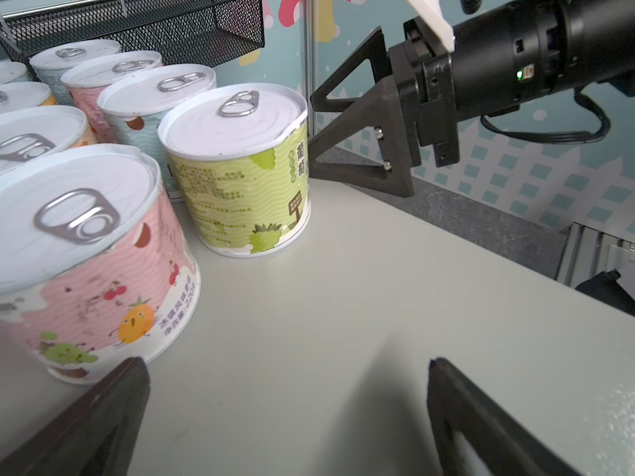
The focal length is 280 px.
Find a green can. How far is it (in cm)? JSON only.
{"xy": [232, 136], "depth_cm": 13.2}
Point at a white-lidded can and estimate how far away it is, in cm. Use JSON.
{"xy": [67, 56], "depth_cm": 26.2}
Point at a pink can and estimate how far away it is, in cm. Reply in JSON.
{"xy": [58, 250], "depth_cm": 8.6}
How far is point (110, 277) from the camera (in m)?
0.091
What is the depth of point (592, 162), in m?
0.542
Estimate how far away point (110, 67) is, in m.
0.227
